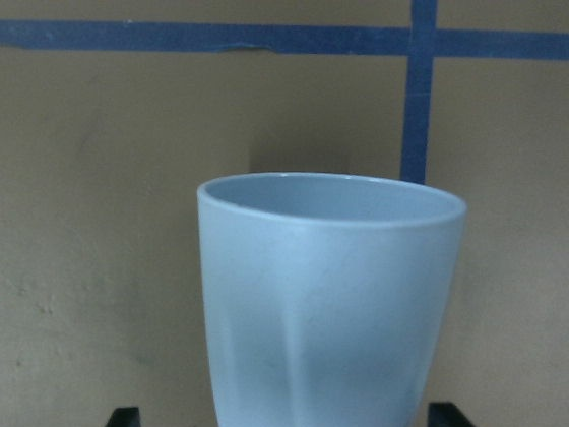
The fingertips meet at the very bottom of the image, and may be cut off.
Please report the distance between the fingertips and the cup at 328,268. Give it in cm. 7.3
